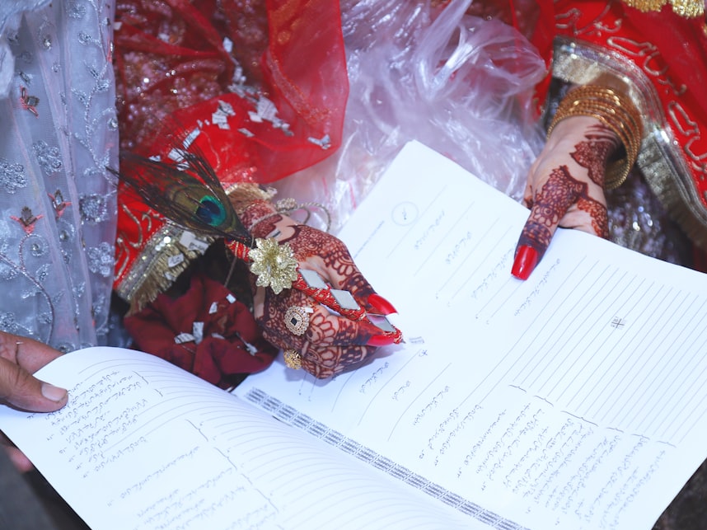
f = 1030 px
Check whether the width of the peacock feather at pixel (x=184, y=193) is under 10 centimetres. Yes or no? Yes.
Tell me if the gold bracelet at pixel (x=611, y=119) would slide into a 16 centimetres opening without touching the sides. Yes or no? Yes.
